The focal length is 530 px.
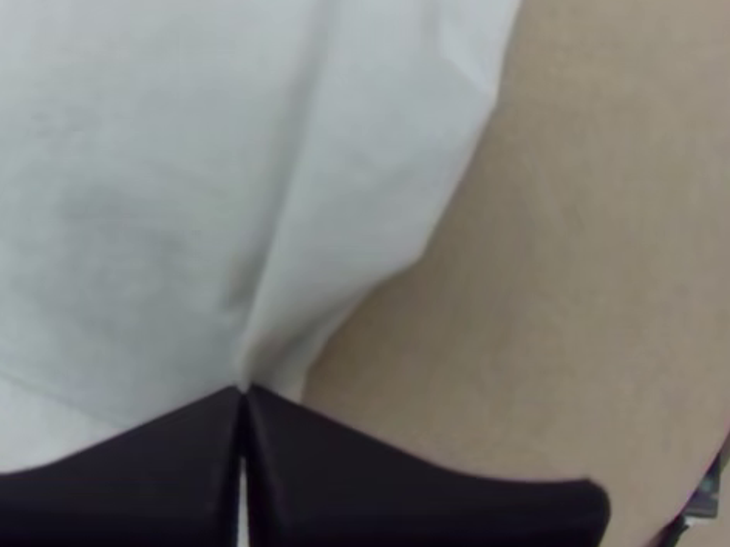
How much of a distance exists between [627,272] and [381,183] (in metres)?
0.086

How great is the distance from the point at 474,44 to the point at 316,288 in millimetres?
71

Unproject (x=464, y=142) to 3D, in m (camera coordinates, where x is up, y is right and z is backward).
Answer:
(0.031, 0.025, -0.124)

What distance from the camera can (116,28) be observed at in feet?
0.312

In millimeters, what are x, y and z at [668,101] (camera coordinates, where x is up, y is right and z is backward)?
(53, 102, -148)

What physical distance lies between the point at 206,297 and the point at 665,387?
0.521 feet

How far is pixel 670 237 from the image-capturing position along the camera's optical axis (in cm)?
15.5

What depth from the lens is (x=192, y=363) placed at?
11.3cm

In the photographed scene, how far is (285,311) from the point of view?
0.117 m

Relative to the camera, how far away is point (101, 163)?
99 mm

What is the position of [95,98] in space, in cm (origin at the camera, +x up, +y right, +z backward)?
(3.7, -5.5, -9.6)

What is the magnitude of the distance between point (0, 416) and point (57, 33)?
90mm

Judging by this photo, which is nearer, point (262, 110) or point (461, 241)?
point (262, 110)

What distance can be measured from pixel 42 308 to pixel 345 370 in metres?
0.071

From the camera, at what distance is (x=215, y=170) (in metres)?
0.107

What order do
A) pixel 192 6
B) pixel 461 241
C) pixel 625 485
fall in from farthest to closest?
pixel 625 485 → pixel 461 241 → pixel 192 6

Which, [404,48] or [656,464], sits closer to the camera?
[404,48]

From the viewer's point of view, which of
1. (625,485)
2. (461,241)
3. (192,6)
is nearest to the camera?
(192,6)

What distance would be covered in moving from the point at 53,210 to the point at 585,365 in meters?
0.148

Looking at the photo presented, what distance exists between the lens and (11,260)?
0.315 ft

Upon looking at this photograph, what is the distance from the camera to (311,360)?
12.2 centimetres

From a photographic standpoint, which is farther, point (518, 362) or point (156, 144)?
point (518, 362)

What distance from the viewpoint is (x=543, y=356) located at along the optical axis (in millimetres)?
144
